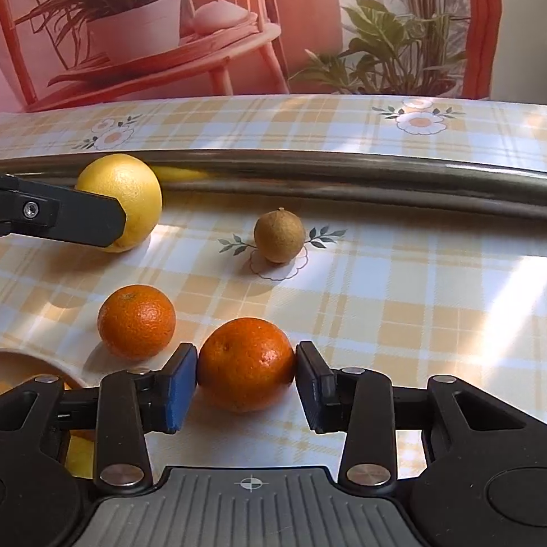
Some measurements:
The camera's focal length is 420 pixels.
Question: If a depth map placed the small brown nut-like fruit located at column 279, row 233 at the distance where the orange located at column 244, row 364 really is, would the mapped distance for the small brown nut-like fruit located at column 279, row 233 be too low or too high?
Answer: too low

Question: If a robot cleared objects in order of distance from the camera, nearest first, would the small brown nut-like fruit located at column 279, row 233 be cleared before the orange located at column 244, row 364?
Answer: no

